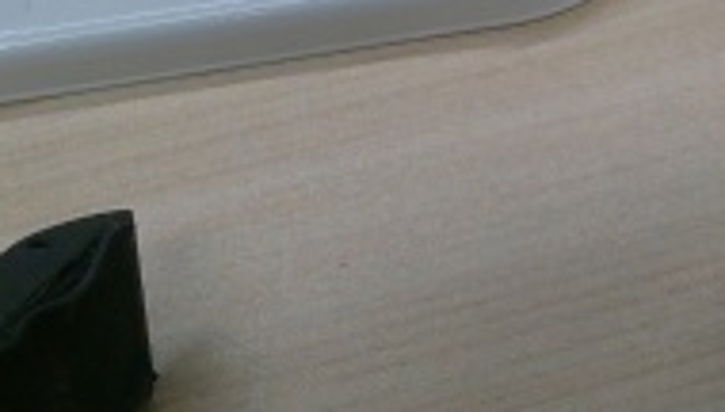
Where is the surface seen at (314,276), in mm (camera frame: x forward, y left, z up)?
(111, 6, -9)

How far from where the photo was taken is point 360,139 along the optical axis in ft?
0.392

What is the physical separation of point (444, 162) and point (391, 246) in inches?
0.58

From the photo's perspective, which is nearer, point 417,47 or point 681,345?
point 681,345

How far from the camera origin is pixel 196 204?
0.117 m

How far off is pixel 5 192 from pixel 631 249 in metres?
0.087

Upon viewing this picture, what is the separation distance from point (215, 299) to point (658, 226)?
6.0 cm

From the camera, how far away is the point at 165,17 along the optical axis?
4.68 inches

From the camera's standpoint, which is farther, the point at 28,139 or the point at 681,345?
the point at 28,139

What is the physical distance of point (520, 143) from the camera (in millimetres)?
117

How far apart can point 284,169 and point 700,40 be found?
6.6 centimetres

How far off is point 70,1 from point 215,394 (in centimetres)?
6.0

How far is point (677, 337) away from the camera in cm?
10.2

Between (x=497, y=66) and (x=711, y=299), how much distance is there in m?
0.046

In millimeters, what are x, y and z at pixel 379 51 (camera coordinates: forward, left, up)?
(126, -3, 23)

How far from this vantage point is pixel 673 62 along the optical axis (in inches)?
4.75

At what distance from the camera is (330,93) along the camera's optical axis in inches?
4.86

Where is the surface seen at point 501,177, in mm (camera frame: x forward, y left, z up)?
(115, -20, 4)

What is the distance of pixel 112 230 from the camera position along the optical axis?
0.087 metres

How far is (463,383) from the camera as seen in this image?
10.2cm
